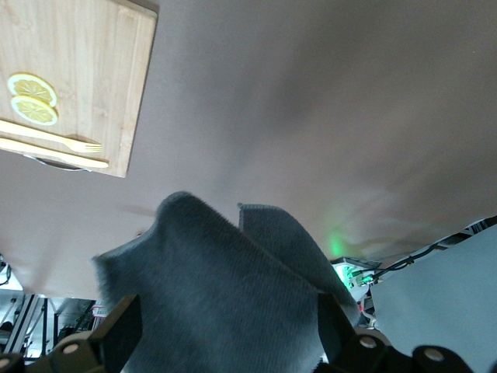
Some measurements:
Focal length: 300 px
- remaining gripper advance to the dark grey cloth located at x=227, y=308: 1.2 cm.
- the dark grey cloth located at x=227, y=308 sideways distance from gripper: 0.3 cm left.
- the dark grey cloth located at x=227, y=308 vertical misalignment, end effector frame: 1.3 cm down.
